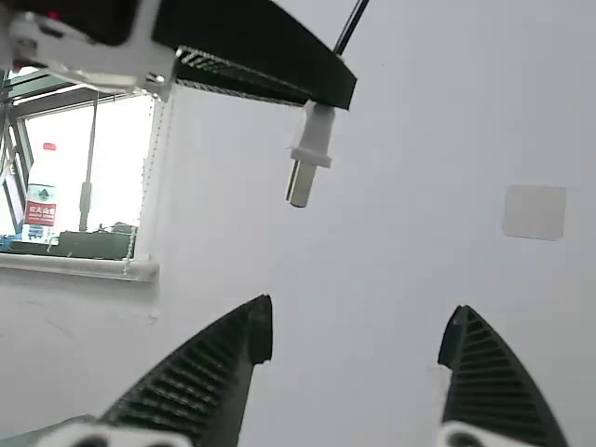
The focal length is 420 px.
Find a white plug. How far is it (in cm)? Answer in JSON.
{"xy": [309, 154], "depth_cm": 13.4}
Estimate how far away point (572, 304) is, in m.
0.409
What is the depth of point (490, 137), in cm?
46.5
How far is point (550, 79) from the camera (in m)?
0.442
